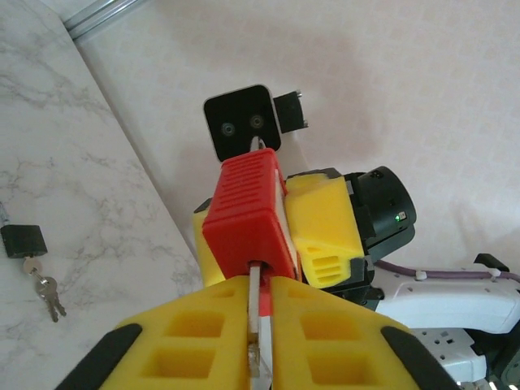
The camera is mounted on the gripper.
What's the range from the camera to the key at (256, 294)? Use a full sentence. The distance between the lens and the key at (256, 294) is 7.9 cm.
